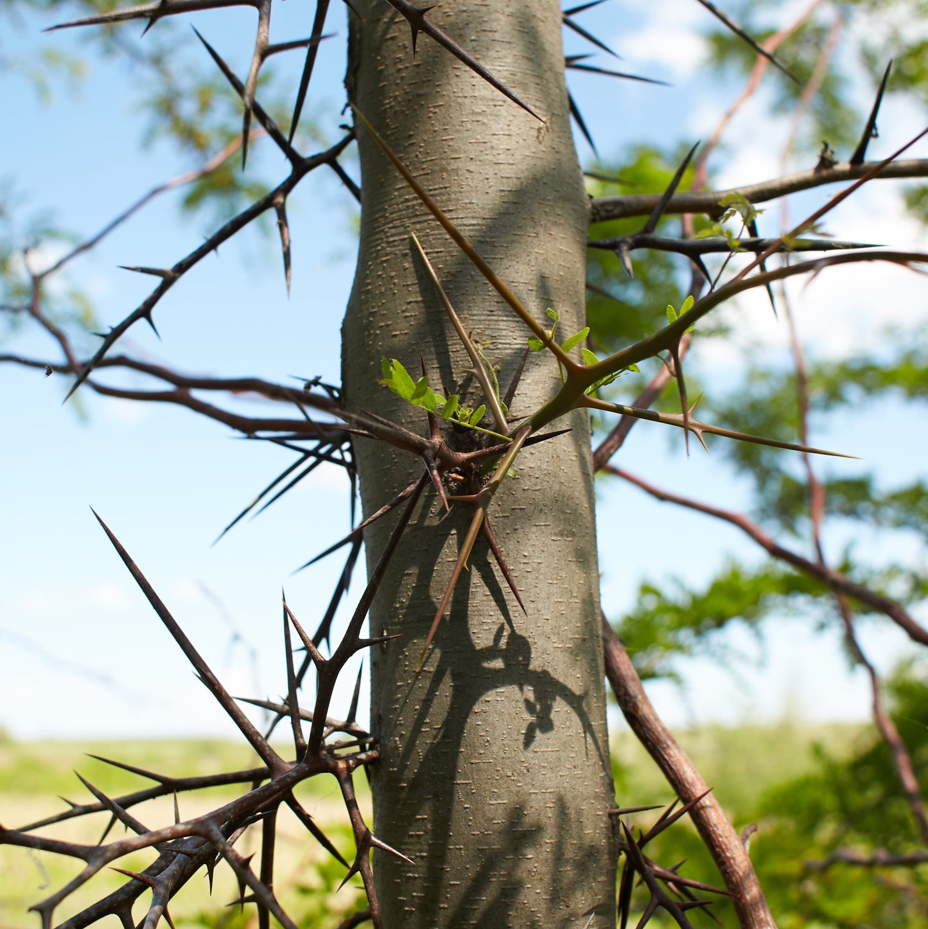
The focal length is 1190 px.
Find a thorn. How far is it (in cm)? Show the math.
Position in the image: (681, 392)
Endpoints: (675, 342), (688, 456)
Apparent span = √((688 - 675)² + (456 - 342)²) = 115 px
Physical span ≈ 3.0 cm
Depth = focal length × physical span / apparent span = 1190 × 3.0 / 115 = 31.0 cm
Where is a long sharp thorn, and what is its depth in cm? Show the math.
Position in the image: (464, 243)
Endpoints: (352, 103), (569, 368)
Apparent span = √((569 - 352)² + (368 - 103)²) = 343 px
Physical span ≈ 8.2 cm
Depth = focal length × physical span / apparent span = 1190 × 8.2 / 343 = 28.4 cm
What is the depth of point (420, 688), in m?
0.372
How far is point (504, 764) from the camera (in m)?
0.362
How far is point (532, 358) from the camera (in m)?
0.399
